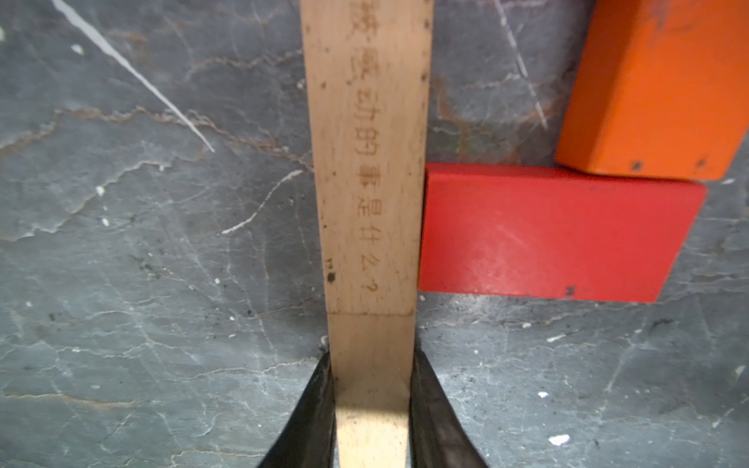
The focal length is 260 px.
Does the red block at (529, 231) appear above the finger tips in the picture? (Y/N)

Y

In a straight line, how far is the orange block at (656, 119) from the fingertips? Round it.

0.10 m

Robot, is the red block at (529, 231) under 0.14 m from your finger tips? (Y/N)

Y

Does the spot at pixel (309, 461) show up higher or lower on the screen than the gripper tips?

lower

